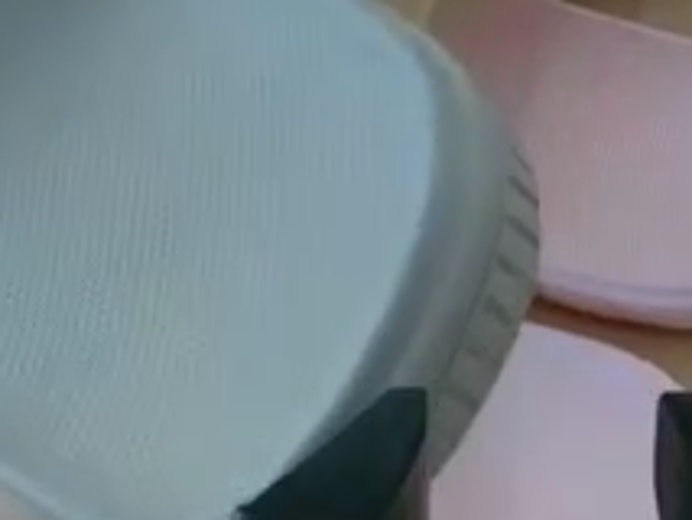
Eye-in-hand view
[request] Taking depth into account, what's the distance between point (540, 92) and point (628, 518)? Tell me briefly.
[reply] Estimated: 12.1 cm.
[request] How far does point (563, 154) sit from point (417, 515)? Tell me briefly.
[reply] ~20.8 cm
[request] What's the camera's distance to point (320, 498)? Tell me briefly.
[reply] About 7.9 cm.
